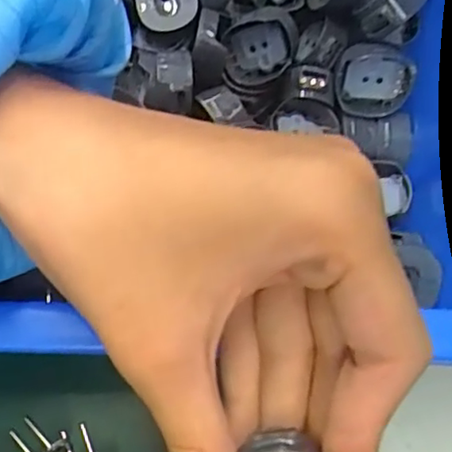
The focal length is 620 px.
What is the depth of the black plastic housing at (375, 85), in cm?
24.2
